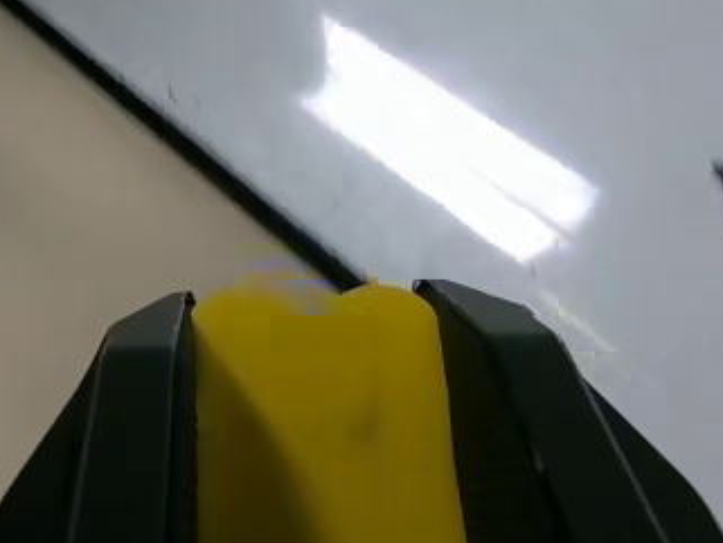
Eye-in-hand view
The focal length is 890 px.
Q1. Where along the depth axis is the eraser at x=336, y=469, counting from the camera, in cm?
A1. 8.4

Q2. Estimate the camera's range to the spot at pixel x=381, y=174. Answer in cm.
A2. 18.0

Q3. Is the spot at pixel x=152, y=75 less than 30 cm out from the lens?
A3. yes

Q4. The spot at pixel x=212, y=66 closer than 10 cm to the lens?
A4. no

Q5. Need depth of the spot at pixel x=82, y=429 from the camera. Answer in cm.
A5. 7.3

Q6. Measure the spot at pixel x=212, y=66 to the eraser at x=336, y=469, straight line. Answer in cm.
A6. 13.1

